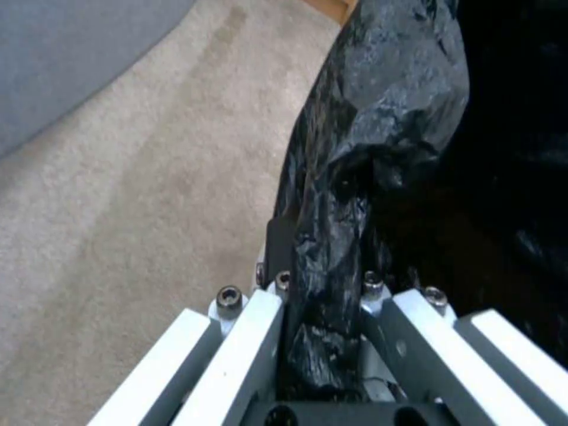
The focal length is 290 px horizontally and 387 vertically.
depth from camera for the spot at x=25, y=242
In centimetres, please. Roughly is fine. 37 cm
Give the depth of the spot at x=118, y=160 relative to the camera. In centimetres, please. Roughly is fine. 46 cm
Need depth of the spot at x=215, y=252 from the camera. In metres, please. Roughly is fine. 0.45 m
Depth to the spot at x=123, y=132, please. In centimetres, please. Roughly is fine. 49 cm
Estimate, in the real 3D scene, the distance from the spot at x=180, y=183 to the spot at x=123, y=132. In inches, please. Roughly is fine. 5 in
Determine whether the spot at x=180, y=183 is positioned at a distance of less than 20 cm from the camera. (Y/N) N
